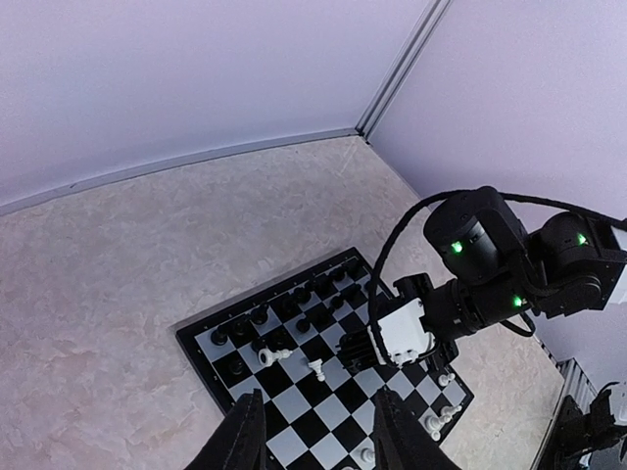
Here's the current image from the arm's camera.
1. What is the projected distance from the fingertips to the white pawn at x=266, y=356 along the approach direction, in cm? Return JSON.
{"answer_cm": 18.2}
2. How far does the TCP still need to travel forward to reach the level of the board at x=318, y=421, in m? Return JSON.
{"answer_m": 0.145}
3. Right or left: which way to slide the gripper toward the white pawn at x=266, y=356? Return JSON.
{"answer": "left"}
